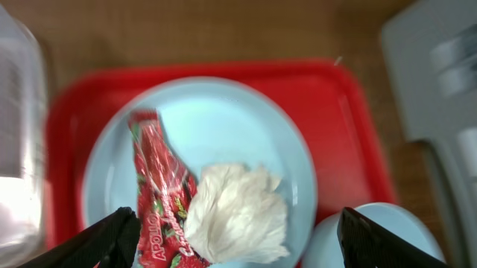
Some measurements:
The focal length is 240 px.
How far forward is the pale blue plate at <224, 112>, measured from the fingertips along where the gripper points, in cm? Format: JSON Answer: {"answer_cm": 14.3}
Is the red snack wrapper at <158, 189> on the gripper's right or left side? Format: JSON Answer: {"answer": "left"}
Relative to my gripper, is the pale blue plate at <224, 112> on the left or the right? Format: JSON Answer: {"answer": "left"}
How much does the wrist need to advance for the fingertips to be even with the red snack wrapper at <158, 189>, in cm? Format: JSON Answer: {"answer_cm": 8.6}
